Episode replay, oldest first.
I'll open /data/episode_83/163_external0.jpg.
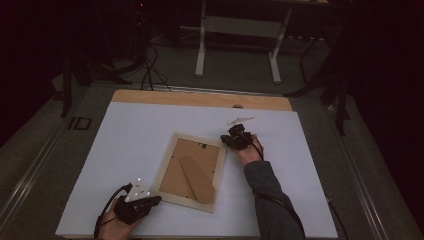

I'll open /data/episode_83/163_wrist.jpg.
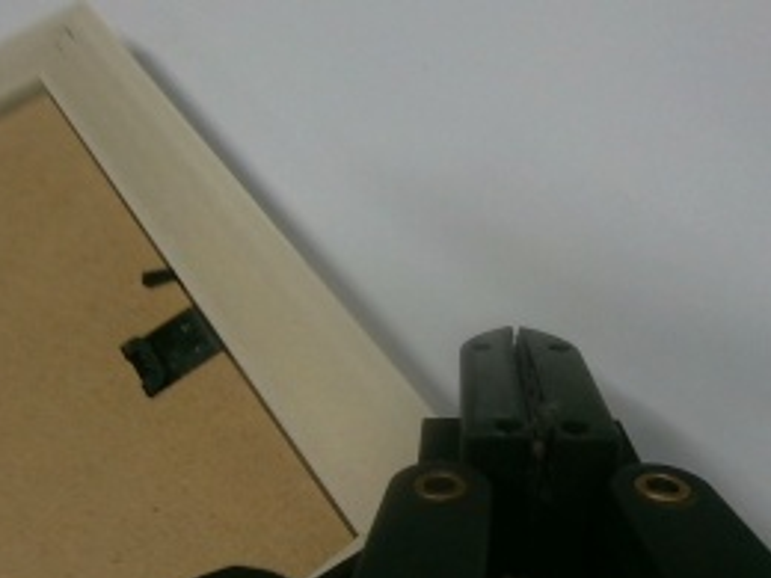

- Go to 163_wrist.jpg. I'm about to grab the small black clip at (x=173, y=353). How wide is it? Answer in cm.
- 1.9 centimeters
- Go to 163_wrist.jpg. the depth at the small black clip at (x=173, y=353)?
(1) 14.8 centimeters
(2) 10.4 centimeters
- (1) 14.8 centimeters
